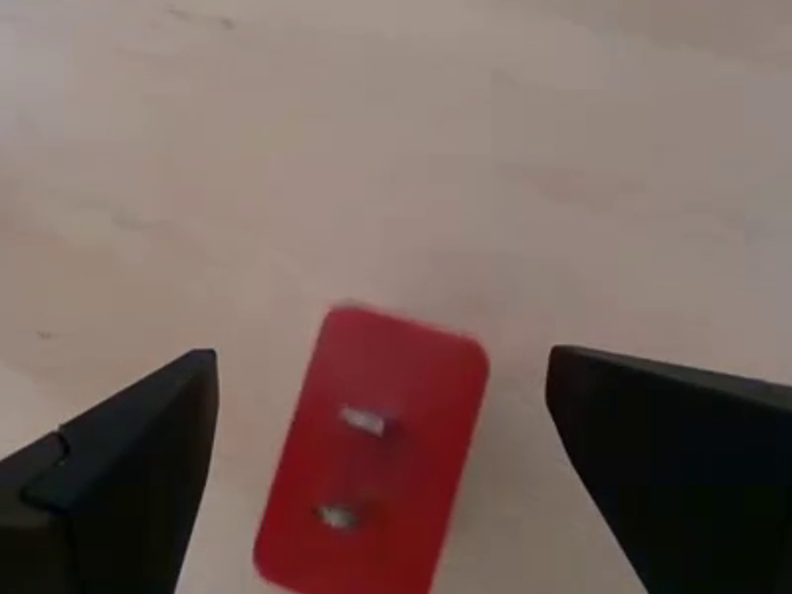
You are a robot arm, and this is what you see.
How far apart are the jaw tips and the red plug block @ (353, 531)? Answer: My estimate: 25 mm.
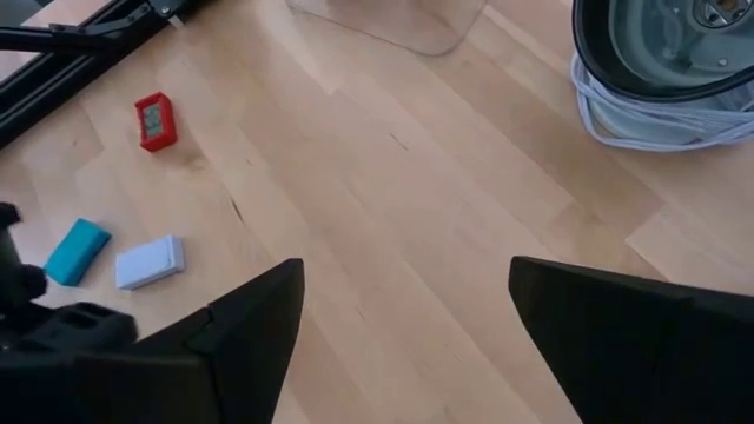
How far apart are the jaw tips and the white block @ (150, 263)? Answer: My estimate: 339 mm.
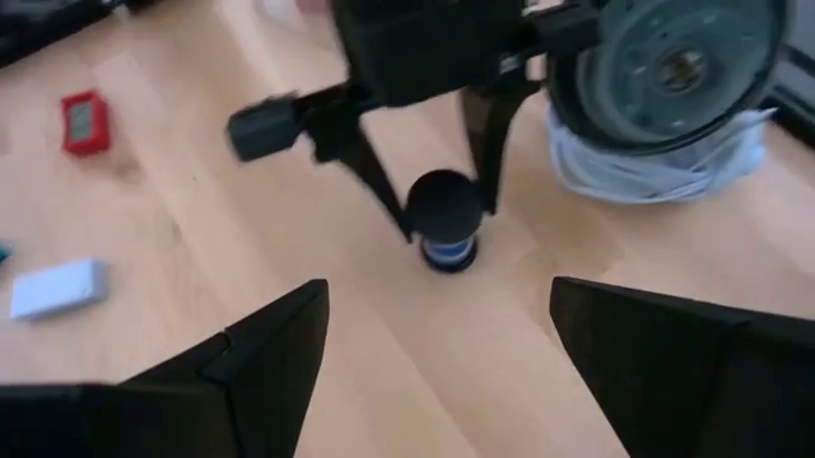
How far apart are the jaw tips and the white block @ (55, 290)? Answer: My estimate: 362 mm.
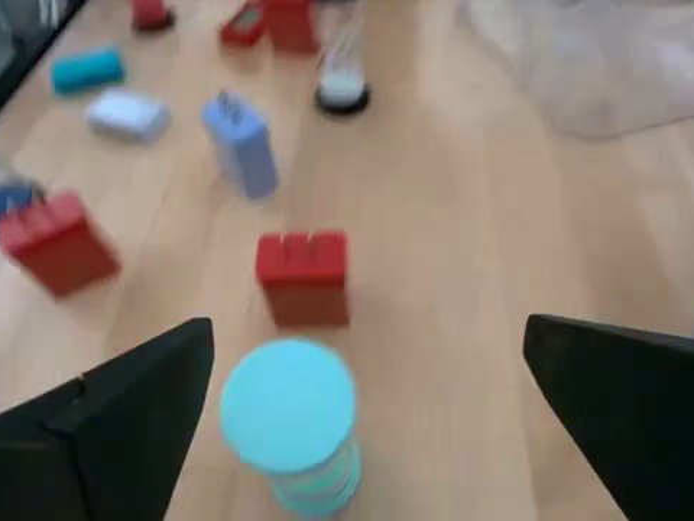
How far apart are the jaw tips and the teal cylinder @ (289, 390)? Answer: My estimate: 52 mm.
